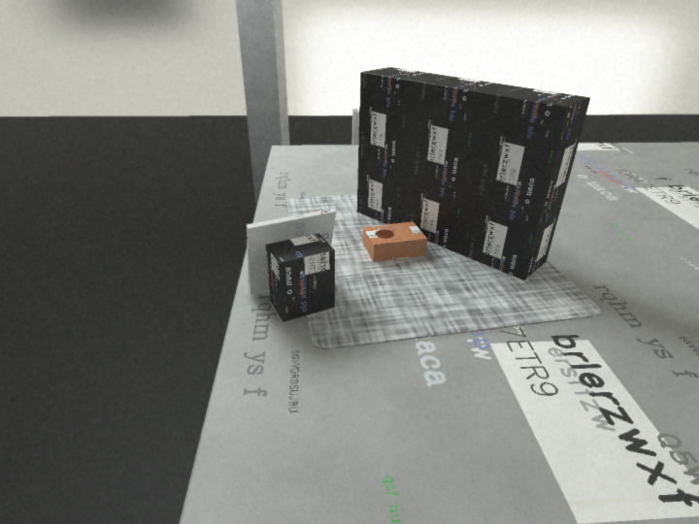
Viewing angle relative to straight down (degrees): 59
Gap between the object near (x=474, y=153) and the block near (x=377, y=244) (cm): 0.7
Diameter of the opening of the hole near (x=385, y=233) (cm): 2.3
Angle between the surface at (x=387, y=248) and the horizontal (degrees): 89
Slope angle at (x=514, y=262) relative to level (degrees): 90
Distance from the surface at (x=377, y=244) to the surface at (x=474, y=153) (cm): 14.3
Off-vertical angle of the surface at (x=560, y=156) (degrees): 1
